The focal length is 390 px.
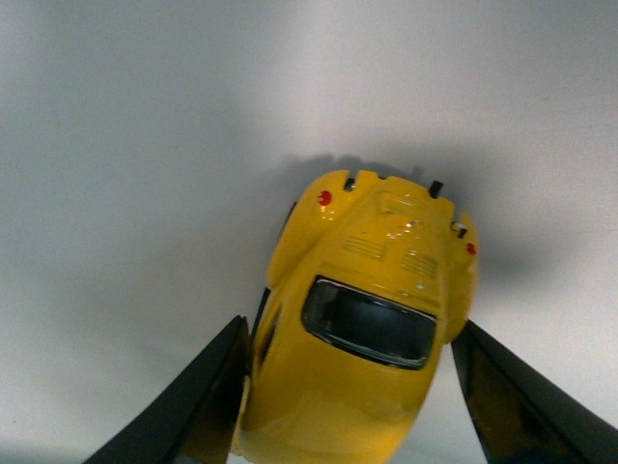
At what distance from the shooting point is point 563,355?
116mm

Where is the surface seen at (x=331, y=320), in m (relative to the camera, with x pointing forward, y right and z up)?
(0.075, 0.004, -0.016)

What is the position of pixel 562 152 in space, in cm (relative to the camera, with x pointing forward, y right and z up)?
(9.1, 6.0, 2.0)

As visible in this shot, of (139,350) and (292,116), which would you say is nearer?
(292,116)

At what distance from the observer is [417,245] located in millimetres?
77

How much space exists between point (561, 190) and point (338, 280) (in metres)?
0.063

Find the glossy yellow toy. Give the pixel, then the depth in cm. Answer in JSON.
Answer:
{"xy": [372, 320], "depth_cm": 7.5}

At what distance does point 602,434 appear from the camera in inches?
2.46

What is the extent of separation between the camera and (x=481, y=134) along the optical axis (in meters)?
0.092

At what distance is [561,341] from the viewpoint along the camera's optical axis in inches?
4.48

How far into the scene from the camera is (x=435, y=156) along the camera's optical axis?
95 millimetres

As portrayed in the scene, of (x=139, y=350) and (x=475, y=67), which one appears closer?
(x=475, y=67)

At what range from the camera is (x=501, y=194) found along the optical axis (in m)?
0.097

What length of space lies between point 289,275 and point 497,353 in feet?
0.154

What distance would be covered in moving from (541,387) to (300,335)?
0.153ft

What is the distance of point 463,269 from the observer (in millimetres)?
82

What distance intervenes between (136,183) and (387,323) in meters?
0.078

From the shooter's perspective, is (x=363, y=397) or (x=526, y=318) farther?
(x=526, y=318)
